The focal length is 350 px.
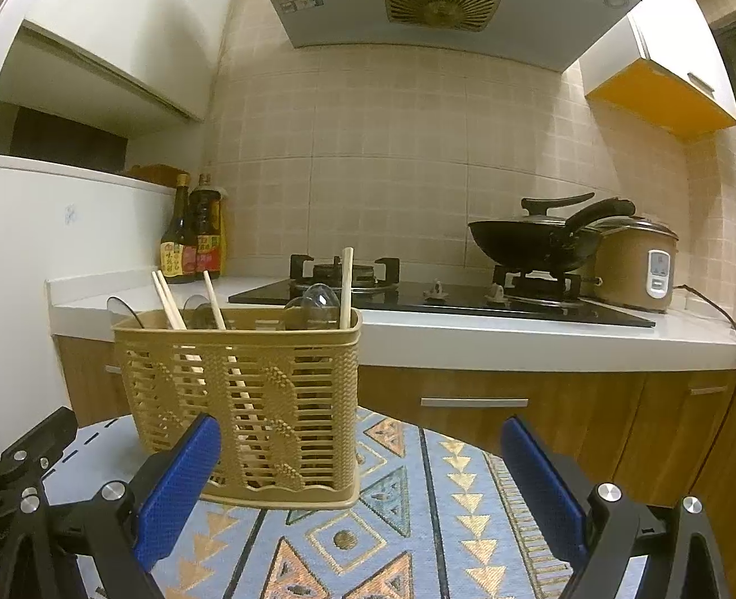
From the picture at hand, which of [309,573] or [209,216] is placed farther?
[209,216]

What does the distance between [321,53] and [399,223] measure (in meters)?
0.622

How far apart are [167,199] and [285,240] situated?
366mm

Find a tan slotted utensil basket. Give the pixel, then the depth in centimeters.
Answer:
(246,398), 21.3 centimeters

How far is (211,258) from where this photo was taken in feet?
2.809

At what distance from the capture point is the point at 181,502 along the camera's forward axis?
0.236 feet

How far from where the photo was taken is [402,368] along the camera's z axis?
15.92 inches

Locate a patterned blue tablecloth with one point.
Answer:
[364,567]

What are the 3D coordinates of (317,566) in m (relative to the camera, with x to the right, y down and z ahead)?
(-0.033, 0.172, 0.175)

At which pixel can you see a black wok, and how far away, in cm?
[533,240], 60.0 cm

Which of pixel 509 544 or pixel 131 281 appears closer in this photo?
pixel 509 544

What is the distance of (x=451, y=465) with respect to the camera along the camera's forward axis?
29.1 cm

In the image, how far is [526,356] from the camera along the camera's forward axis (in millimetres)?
389

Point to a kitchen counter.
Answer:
(533,341)

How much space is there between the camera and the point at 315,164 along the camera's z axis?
952 mm

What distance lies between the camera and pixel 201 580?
5.76 inches

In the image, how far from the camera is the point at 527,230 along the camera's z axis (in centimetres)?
59.2

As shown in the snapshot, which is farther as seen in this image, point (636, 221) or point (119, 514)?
point (636, 221)

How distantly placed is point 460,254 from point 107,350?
888 mm

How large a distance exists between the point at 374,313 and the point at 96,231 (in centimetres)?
59.3

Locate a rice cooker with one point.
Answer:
(634,262)

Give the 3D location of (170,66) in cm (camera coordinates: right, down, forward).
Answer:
(-52.5, -64.3, 66.8)
